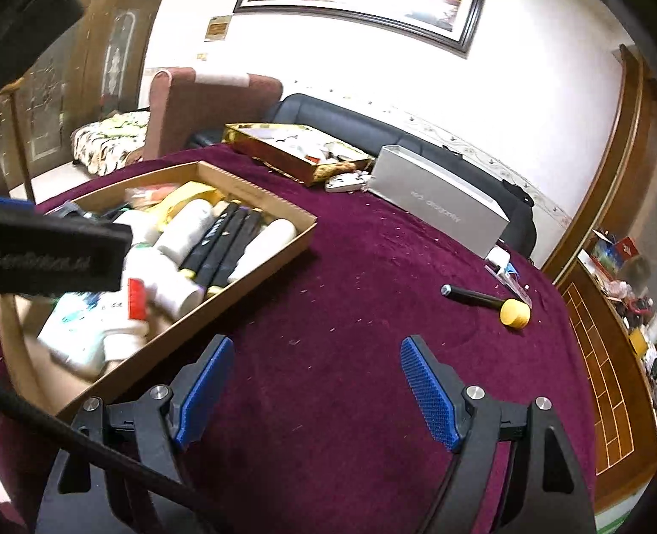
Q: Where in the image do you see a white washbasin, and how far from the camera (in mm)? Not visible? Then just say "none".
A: none
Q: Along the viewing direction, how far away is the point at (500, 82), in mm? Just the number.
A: 1059
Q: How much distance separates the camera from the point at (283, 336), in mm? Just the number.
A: 198
